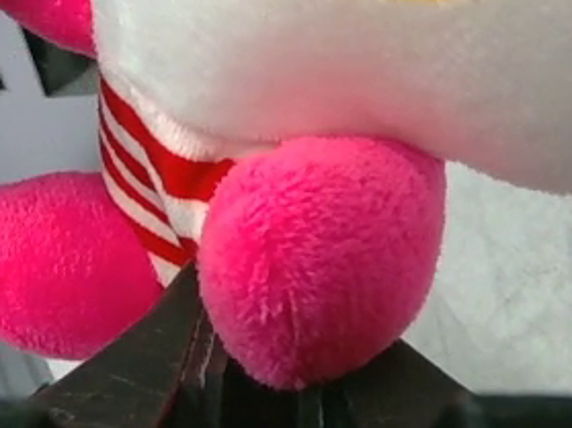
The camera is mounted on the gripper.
Q1. Checking: how far is the surface at (495,359) from my camera right now?
A1. 0.421m

Q2. Checking: how far is the surface at (244,64) from my camera right now?
A2. 0.084m

Q3. Checking: how far is the surface at (288,109) from my camera right now?
A3. 0.087m

Q4. Checking: how far is the surface at (261,117) from my camera right now?
A4. 0.089m

Q5. Checking: how far is the surface at (333,214) from my camera right now?
A5. 0.080m

Q6. Checking: how far is the surface at (525,136) from my camera right now?
A6. 0.080m

Q7. How far off is the surface at (495,359) from the surface at (288,109)?
A7. 0.361m

